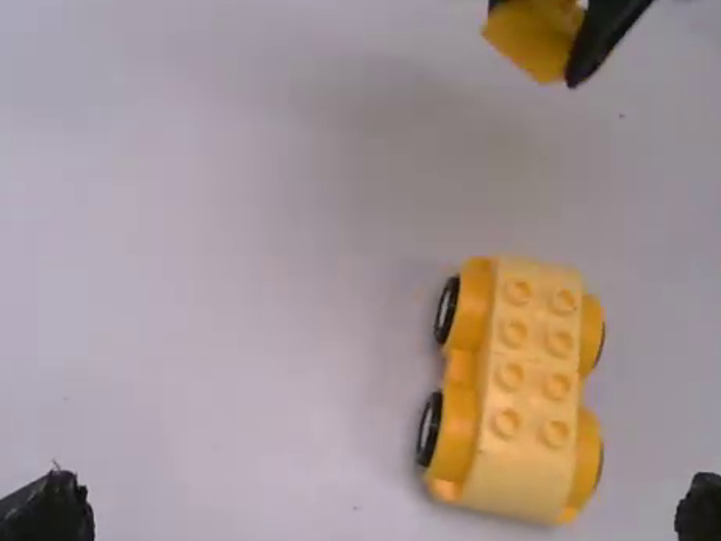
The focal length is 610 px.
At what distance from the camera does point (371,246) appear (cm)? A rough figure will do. Close to 27 centimetres.
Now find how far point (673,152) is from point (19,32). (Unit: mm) It comes to 330 millimetres.
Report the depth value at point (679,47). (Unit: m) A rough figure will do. It's 0.34 metres away.
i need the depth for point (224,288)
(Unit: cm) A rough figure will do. Approximately 25 centimetres.
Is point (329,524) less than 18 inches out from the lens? yes
